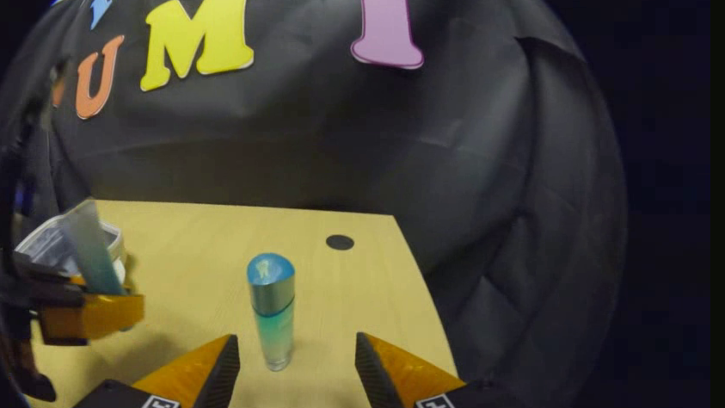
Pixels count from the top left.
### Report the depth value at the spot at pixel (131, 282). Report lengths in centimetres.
34.0 centimetres

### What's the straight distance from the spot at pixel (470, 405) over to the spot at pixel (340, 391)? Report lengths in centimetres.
24.1 centimetres

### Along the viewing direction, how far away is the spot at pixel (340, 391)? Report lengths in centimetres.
24.4 centimetres

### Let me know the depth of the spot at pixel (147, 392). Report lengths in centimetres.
5.3 centimetres

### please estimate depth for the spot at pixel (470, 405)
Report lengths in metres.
0.067 metres

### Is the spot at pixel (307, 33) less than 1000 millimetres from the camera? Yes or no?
yes

